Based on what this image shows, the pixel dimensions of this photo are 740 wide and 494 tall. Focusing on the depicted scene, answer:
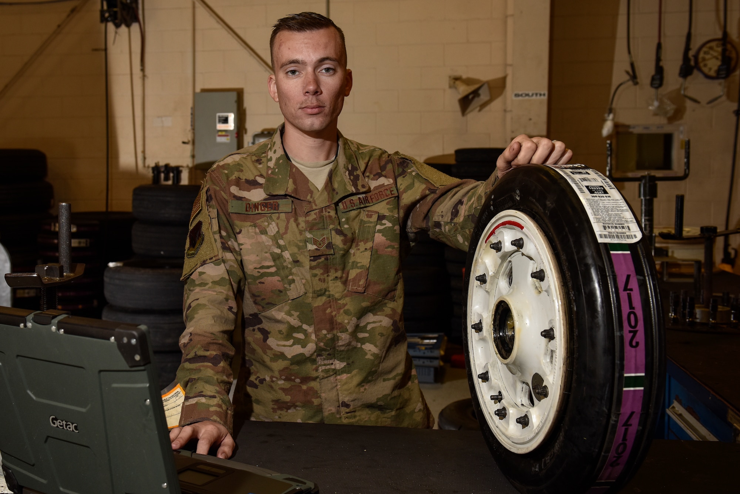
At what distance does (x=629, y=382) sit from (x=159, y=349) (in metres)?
2.48

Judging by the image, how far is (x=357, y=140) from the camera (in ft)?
16.6

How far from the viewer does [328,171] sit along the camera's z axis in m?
1.55

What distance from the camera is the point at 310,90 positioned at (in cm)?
143

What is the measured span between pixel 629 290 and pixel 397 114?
14.7 ft

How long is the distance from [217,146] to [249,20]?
3.62ft

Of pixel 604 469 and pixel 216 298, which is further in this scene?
pixel 216 298

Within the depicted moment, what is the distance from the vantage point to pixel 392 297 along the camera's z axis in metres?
1.54

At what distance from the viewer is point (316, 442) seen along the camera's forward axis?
1.04 metres

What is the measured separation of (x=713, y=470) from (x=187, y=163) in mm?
5077

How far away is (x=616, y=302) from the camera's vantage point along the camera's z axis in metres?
0.71

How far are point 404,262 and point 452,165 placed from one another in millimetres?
778

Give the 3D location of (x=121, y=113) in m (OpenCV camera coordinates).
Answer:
(-2.25, -1.21, 5.43)

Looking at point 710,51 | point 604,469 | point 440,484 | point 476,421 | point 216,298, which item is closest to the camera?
point 604,469

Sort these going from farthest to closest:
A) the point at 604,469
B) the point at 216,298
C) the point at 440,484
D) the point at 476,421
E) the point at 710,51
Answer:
the point at 710,51, the point at 476,421, the point at 216,298, the point at 440,484, the point at 604,469

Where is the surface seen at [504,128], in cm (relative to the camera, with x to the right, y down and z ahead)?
(111, -98, 496)

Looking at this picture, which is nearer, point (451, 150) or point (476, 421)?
point (476, 421)

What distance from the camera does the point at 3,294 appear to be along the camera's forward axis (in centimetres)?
167

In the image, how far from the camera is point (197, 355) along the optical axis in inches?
46.1

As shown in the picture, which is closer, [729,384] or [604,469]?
[604,469]

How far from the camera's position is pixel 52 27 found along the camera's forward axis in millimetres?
5406

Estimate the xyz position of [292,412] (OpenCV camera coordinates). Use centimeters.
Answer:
(-19, 41, 148)

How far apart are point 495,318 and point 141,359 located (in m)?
0.56
